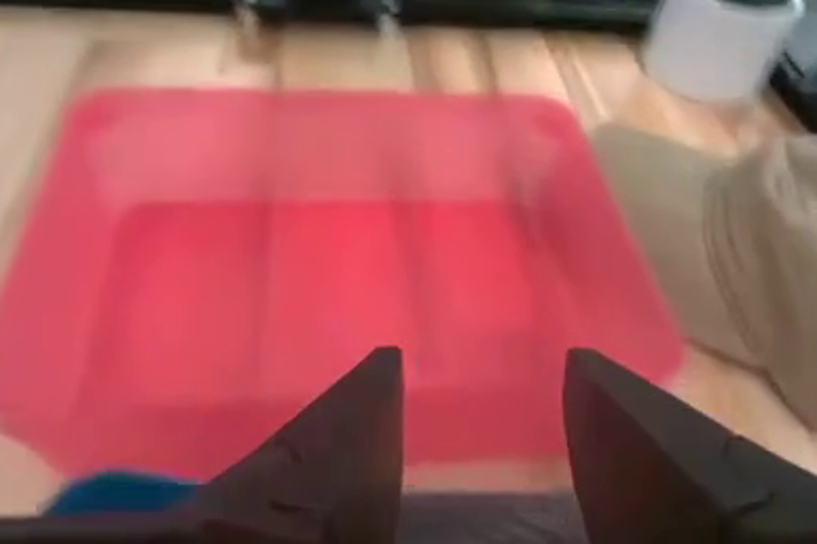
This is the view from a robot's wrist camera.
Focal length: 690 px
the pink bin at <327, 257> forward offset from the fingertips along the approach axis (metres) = 0.250
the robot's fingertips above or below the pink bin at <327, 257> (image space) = below
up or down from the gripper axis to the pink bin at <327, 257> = down
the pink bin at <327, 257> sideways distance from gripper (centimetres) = left: 6.4
